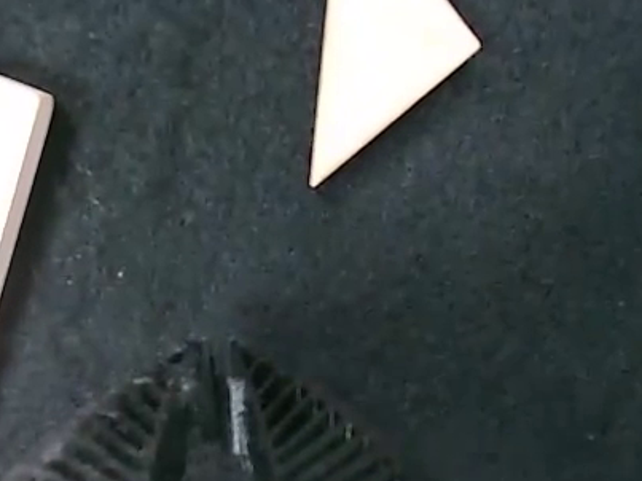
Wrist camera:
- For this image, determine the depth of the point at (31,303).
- 13 cm
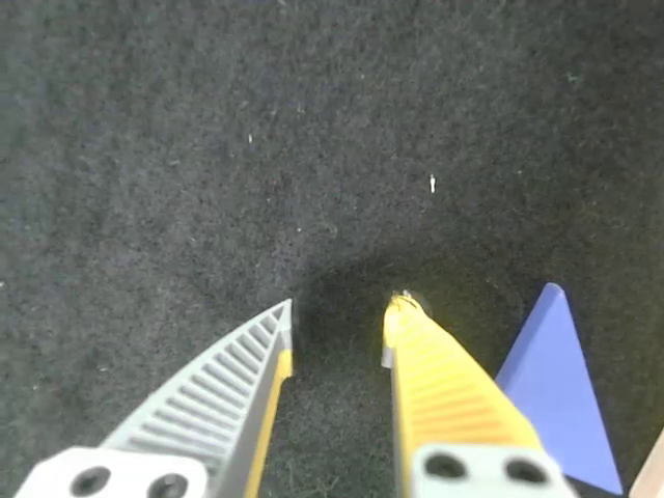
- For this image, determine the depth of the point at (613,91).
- 12 cm
